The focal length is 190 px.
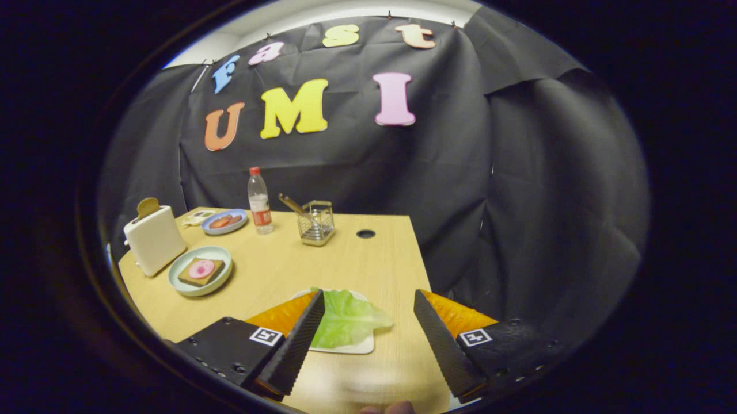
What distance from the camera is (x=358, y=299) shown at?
262 millimetres

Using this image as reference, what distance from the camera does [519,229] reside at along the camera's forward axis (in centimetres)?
48.9

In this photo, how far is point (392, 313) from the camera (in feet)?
0.83

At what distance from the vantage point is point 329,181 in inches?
31.23

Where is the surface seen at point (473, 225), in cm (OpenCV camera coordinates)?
(46.0, 7.6, 76.9)

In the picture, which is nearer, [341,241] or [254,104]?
[341,241]

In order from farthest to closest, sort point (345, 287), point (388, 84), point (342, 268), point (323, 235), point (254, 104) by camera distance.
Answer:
point (254, 104)
point (388, 84)
point (323, 235)
point (342, 268)
point (345, 287)

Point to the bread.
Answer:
(200, 271)

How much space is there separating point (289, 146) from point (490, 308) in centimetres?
122.0

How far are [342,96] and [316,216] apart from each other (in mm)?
622

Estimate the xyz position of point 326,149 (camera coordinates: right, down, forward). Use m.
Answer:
(-0.207, -0.307, 0.747)

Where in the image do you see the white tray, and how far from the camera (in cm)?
[360, 347], 17.6 cm

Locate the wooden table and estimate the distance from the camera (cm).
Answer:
[368, 259], 42.0 cm

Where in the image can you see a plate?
(179, 282)

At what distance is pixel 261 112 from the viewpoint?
2.242ft

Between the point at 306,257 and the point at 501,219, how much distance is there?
691 millimetres

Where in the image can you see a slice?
(148,206)

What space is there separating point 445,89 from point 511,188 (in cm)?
55.9

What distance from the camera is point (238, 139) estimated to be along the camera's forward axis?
72.6 cm

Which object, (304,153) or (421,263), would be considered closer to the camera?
(421,263)

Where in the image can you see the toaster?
(154, 238)

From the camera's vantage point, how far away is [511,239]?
1.739 ft

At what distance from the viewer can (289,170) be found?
77.9 centimetres
